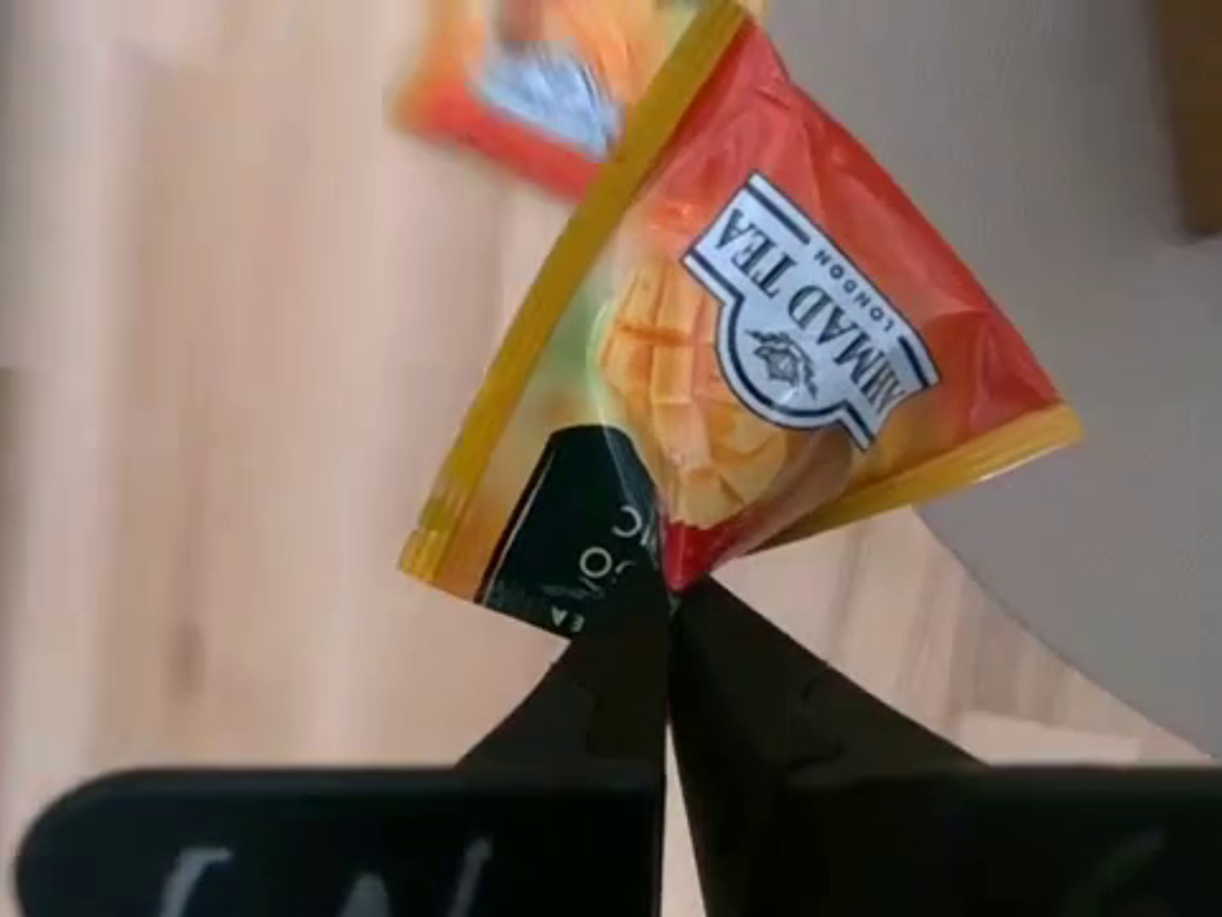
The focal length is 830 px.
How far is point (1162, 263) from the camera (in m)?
0.17
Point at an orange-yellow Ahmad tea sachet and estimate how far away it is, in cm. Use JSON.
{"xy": [770, 378], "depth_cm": 9.3}
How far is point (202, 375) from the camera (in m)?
0.20
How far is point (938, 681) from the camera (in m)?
0.19
